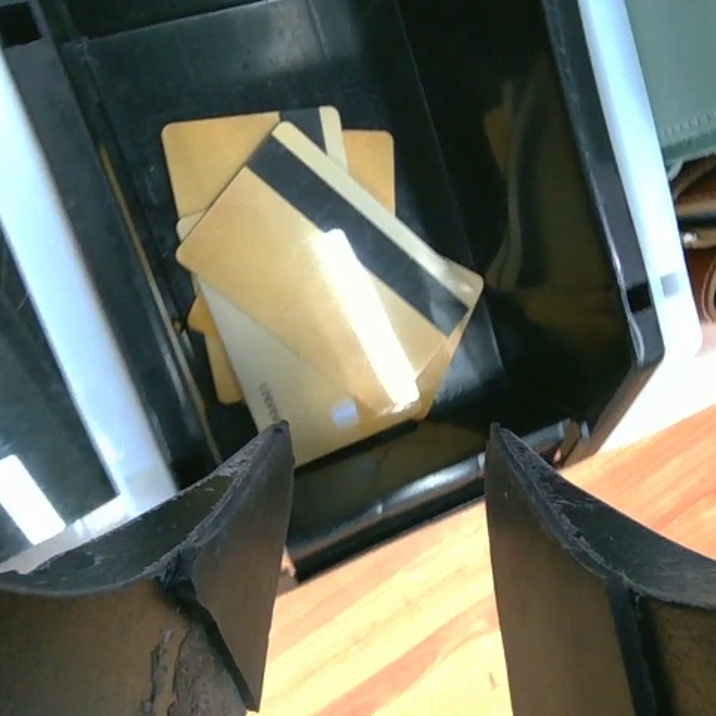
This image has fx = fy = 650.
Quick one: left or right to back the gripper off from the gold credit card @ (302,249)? right
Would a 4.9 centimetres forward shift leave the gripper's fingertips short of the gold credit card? Yes
